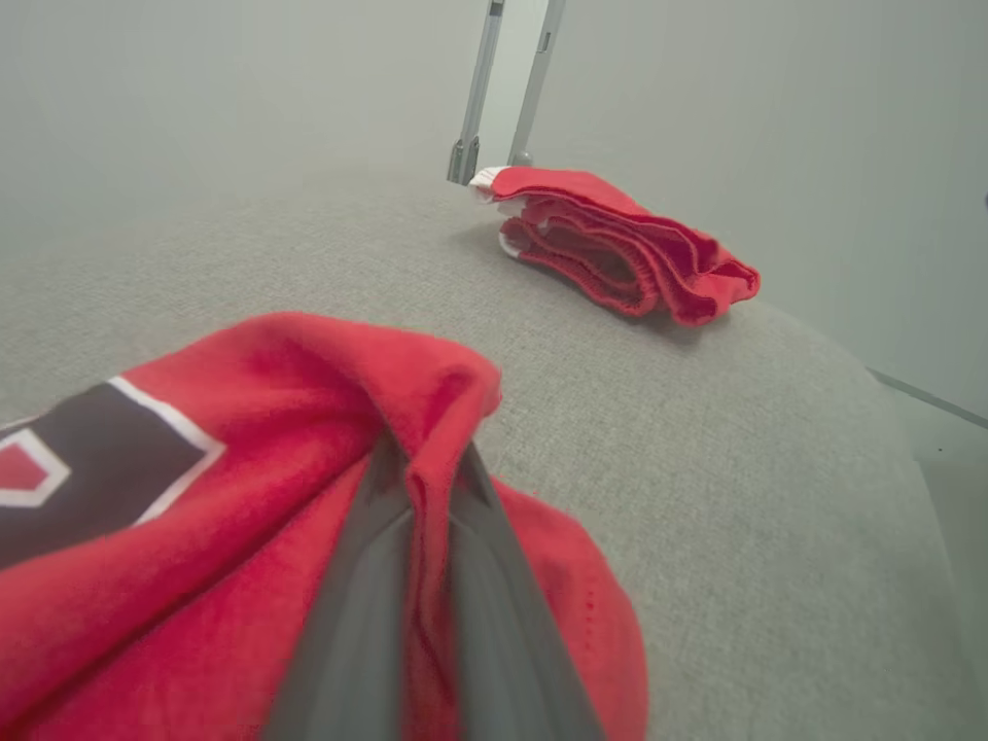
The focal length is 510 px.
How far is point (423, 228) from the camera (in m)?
0.347
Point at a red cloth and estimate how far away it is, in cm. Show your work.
Location: (628, 253)
Edges: (476, 176), (728, 308)
Span in pixels = √((728 - 476)² + (308 - 176)²) = 284 px
True span ≈ 16.2 cm
Depth = focal length · true span / span in pixels = 510 · 16.2 / 284 = 29.1 cm
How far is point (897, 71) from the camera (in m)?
0.686
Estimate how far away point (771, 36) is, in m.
0.754
